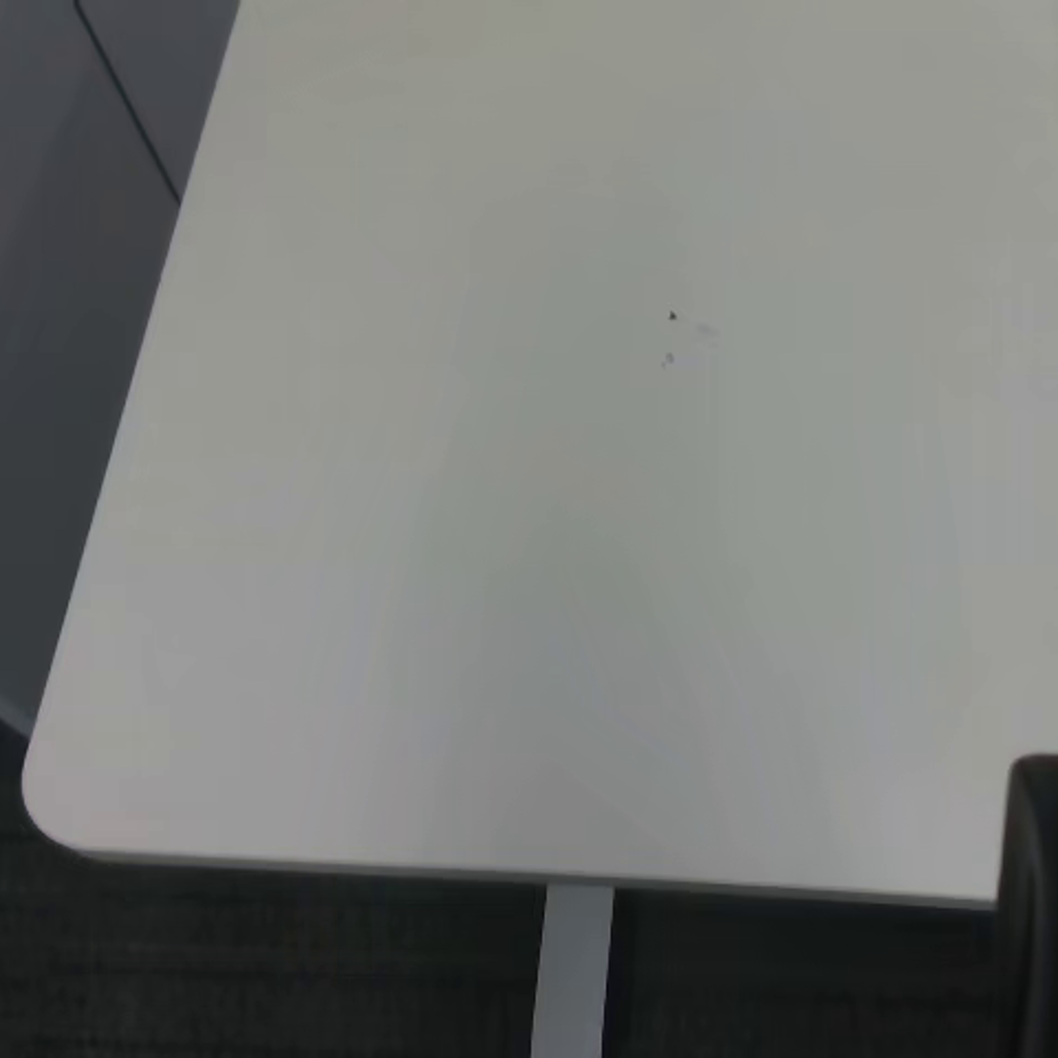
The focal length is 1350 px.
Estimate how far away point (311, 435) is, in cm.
54.4
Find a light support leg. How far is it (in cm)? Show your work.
Pixel: (571, 975)
Edges: (539, 969), (607, 975)
Apparent span = √((607 - 539)² + (975 - 969)²) = 68 px
Real span ≈ 6.0 cm
Depth = focal length · real span / apparent span = 1350 · 6.0 / 68 = 119.1 cm
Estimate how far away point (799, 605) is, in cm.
50.8
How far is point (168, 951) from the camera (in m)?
1.217
